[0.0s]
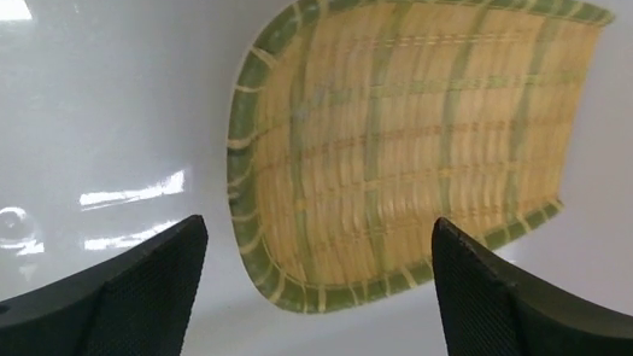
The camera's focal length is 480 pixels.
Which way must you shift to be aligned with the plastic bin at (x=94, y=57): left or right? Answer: Left.
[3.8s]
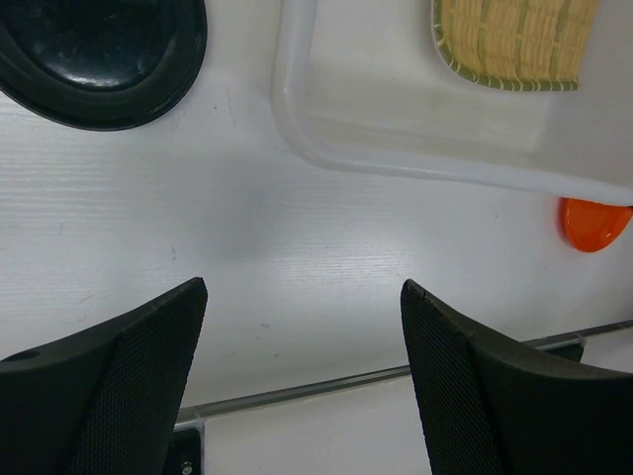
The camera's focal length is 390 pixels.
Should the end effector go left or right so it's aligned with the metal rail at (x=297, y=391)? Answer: Left.
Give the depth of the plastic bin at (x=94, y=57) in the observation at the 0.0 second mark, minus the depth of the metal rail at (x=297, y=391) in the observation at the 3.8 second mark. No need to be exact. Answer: -251mm.
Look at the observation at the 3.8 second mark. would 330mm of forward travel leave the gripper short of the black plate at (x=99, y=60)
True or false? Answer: False.
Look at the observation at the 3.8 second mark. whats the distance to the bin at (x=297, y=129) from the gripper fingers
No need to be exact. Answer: 105mm.
